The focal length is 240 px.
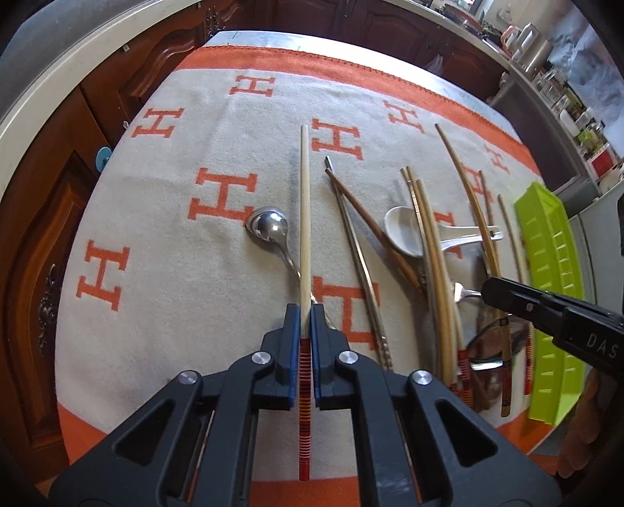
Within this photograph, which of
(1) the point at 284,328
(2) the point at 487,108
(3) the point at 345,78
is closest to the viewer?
(1) the point at 284,328

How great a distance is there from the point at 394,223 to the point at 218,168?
0.13 m

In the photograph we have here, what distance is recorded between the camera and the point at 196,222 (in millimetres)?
149

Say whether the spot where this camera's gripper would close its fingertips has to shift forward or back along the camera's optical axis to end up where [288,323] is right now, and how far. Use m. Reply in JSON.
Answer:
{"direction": "back", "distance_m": 0.028}

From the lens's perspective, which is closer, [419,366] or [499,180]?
[419,366]

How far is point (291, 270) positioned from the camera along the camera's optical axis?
148 mm

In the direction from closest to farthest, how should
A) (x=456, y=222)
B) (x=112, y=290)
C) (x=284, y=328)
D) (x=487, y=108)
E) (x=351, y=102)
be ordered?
1. (x=284, y=328)
2. (x=112, y=290)
3. (x=456, y=222)
4. (x=351, y=102)
5. (x=487, y=108)

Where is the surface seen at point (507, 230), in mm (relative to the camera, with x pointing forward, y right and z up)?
(203, 231, 16)

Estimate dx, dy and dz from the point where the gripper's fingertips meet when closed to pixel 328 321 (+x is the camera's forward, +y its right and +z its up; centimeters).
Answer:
(0.9, 1.4, -1.1)

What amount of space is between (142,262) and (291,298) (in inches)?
4.03

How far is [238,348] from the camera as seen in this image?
0.13 metres

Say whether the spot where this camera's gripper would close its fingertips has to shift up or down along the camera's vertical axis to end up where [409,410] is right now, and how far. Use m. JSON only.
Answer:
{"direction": "down", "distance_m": 0.020}

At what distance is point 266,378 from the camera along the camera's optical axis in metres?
0.07

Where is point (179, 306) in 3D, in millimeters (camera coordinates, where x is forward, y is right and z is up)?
(128, -76, -37)

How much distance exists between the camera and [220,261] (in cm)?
14.3

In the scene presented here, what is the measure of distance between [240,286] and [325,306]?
0.175 feet

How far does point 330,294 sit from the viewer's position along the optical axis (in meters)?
0.15

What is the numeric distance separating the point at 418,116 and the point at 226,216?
25.2 centimetres

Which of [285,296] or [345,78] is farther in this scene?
[345,78]

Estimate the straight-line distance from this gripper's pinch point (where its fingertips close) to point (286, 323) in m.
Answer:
0.03

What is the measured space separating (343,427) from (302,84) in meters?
0.31

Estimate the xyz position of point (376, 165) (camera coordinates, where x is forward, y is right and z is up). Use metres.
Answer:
(0.193, 0.061, 0.068)

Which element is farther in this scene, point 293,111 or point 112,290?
point 293,111

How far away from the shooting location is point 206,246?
0.474 ft

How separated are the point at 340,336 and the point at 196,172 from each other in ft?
0.49

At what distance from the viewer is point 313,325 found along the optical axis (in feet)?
0.33

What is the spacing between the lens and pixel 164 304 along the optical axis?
0.414ft
